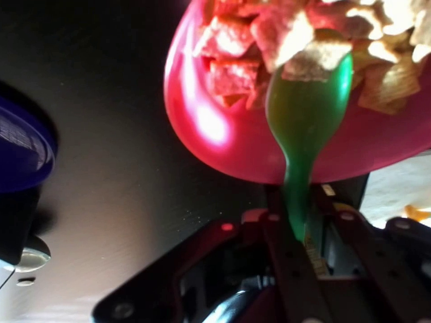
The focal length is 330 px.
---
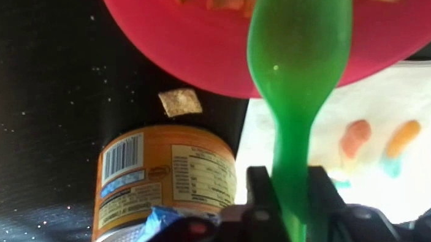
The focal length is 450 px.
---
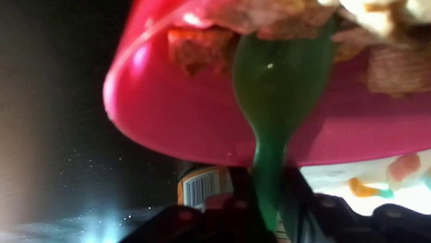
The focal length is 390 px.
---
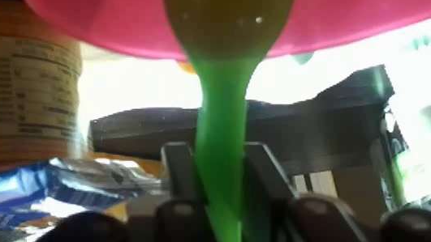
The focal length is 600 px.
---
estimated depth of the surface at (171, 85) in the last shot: 30.0 centimeters
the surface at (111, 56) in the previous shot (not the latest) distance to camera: 16.2 centimeters
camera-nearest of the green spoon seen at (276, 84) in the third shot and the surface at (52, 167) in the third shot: the green spoon seen at (276, 84) in the third shot
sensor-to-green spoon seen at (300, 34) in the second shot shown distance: 13.7 centimeters
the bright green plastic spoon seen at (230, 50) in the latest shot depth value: 12.8 centimeters
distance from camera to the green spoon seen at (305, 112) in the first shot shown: 12.7 centimeters
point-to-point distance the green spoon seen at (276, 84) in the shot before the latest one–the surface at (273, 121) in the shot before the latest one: 1.4 centimeters
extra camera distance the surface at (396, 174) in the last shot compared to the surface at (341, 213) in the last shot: 30.1 centimeters
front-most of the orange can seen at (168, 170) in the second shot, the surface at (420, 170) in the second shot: the orange can seen at (168, 170) in the second shot
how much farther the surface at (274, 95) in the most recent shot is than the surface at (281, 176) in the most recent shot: 20.1 centimeters
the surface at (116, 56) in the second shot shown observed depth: 21.4 centimeters
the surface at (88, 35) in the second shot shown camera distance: 20.4 centimeters
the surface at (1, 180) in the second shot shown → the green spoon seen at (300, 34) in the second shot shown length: 22.8 centimeters
